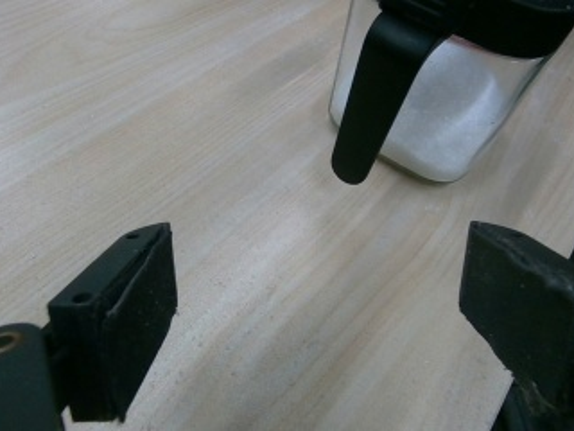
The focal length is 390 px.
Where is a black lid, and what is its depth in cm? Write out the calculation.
Position in the image: (517, 27)
Edges: (458, 28), (569, 28)
Size in pixels = 569 - 458 = 111 px
Real size: about 3.1 cm
Distance = focal length * real size / size in pixels = 390 * 3.1 / 111 = 10.9 cm
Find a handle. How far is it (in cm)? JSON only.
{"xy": [411, 27], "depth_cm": 11.2}
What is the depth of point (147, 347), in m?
0.079
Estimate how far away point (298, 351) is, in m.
0.131
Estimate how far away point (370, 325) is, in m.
0.138
